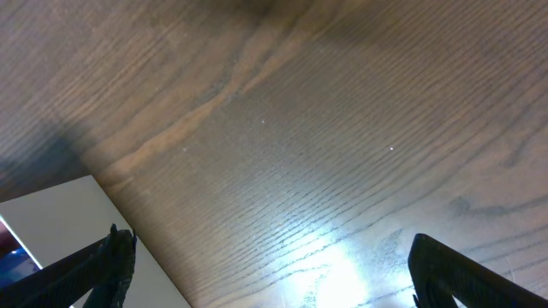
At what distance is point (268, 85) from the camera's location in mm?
243

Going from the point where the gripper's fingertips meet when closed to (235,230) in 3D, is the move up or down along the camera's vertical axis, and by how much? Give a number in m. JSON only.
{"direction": "down", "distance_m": 0.041}

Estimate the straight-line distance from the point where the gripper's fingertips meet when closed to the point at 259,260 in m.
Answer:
0.192

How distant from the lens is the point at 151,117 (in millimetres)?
264

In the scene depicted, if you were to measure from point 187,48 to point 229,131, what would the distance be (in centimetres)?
8.3

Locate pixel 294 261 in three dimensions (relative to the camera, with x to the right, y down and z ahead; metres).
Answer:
(0.022, 0.105, 0.268)

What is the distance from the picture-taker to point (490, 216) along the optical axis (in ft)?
0.768

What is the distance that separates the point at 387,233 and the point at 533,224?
0.116m

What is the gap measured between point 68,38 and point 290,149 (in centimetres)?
23.7

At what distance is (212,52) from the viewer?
0.245 metres

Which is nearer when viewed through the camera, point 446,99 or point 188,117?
point 446,99

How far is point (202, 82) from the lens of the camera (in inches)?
9.90

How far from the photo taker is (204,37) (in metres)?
0.244

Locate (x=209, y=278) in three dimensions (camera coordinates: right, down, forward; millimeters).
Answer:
(-64, 130, 285)

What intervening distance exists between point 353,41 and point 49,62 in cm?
28.9

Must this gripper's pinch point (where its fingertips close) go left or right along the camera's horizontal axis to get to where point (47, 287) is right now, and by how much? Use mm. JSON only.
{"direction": "left", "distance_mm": 48}

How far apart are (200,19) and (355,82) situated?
0.145m

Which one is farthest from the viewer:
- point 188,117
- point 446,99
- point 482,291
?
point 188,117

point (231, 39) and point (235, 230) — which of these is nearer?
point (231, 39)

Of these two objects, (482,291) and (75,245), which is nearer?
(482,291)

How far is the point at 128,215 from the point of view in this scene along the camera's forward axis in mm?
287

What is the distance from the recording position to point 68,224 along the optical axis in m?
0.233

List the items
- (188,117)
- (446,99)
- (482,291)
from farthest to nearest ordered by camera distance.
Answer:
1. (188,117)
2. (446,99)
3. (482,291)

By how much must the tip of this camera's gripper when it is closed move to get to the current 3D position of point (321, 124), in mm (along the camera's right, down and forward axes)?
(44, -59, 147)

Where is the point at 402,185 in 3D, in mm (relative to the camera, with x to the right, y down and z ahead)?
(114, 28, 240)

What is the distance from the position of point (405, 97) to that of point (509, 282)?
19.0 centimetres

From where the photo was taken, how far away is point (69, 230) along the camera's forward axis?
0.758 ft
